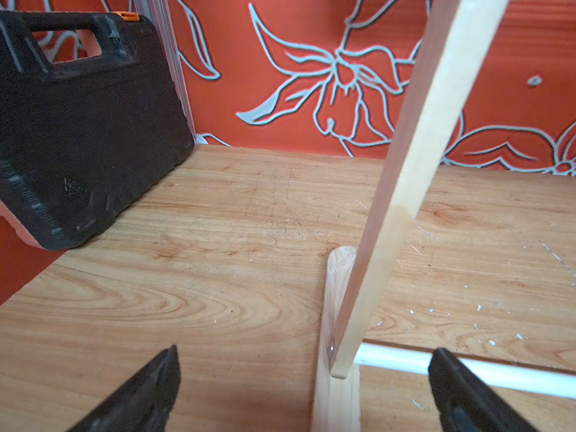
How would the gripper need to translate, in its own coordinates, for its tips to touch the wooden post near (463, 24)? I need it in cm. Roughly is fine. Answer: 4 right; 10 up; 1 forward
